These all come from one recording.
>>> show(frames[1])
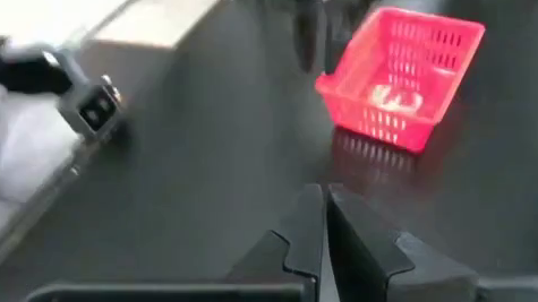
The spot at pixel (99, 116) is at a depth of 438mm.
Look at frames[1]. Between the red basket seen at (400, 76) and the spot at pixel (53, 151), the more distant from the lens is the spot at pixel (53, 151).
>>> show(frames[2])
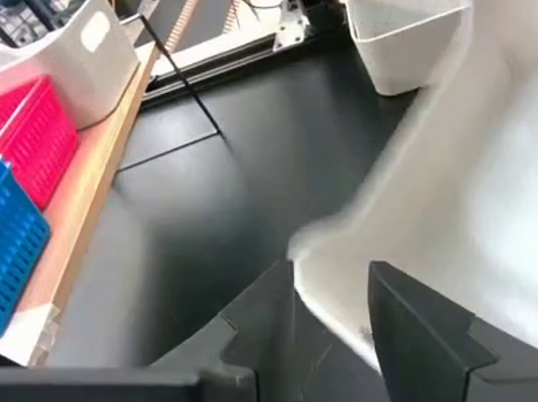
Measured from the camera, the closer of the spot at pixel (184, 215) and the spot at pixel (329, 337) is the spot at pixel (329, 337).
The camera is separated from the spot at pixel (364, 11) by 541mm.
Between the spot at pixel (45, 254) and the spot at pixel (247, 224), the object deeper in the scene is the spot at pixel (247, 224).
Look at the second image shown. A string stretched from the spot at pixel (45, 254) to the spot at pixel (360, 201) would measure 267mm.
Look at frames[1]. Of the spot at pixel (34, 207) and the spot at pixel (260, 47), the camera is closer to the spot at pixel (34, 207).
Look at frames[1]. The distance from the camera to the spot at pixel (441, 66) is 395mm.
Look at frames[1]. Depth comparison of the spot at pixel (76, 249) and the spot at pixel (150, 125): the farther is the spot at pixel (150, 125).
